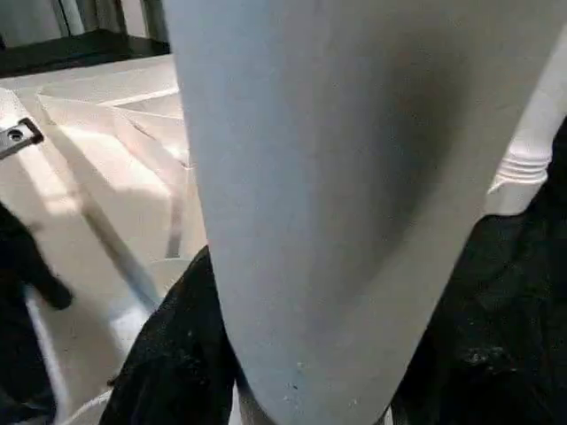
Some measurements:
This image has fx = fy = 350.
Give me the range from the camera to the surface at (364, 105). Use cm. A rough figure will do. 4 cm.
